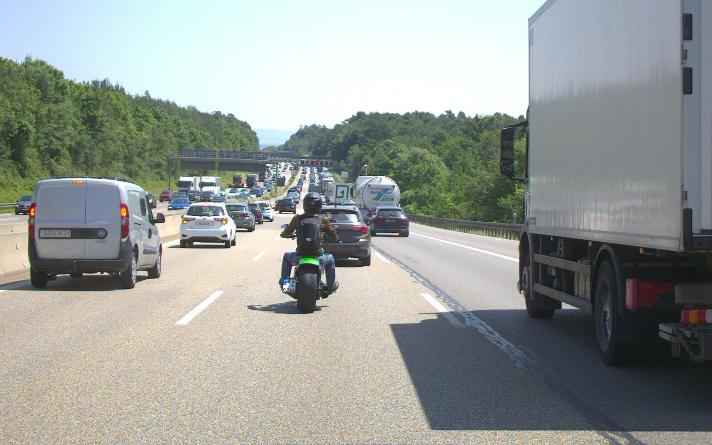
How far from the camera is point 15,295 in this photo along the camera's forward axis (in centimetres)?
2005

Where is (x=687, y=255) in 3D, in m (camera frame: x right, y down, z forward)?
(2.40, 0.27, 9.12)

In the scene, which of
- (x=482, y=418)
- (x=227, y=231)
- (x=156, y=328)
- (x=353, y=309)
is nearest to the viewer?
(x=482, y=418)

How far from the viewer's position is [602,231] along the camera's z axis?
39.7ft

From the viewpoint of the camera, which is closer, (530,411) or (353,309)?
(530,411)

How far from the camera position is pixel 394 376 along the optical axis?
445 inches

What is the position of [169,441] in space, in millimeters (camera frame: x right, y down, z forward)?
(-1180, 1424, 8131)

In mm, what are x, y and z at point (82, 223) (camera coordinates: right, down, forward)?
(-4414, 84, 20699)

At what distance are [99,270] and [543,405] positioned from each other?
12.3 metres

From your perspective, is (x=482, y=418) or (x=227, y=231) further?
(x=227, y=231)

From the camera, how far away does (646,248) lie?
10.4 meters

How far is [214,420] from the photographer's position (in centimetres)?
895

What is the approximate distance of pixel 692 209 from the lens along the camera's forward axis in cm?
904

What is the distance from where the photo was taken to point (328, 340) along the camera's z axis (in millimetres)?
14184

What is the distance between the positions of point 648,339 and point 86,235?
1218 cm

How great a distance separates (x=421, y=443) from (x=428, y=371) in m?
3.47

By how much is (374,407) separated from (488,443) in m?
1.61

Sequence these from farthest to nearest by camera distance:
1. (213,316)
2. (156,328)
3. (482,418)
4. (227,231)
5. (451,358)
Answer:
(227,231) > (213,316) > (156,328) > (451,358) > (482,418)

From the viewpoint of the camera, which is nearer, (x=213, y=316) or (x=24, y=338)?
(x=24, y=338)

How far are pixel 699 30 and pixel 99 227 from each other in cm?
1365

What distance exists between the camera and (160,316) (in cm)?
1692

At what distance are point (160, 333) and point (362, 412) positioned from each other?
5872mm

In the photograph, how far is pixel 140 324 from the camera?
1582 cm
